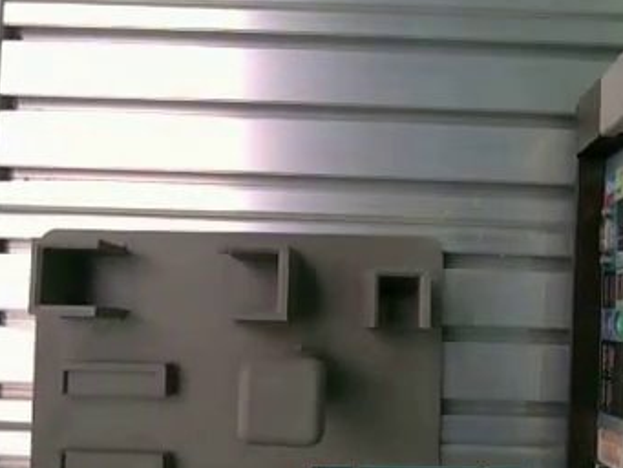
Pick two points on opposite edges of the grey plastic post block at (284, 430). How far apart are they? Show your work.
Real span ~ 21.8 cm
Opposite edges: (34, 426), (440, 433)
Span in pixels = sqrt((440 - 34)**2 + (433 - 426)**2) = 406 px
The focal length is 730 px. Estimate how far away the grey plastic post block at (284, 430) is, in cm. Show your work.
Depth = focal length * real span / span in pixels = 730 * 21.8 / 406 = 39.2 cm
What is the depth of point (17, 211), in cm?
40.2
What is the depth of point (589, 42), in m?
0.40
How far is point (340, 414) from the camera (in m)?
0.39
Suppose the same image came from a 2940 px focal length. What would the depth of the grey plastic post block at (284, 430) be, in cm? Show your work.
Depth = focal length * real span / span in pixels = 2940 * 21.8 / 406 = 157.9 cm
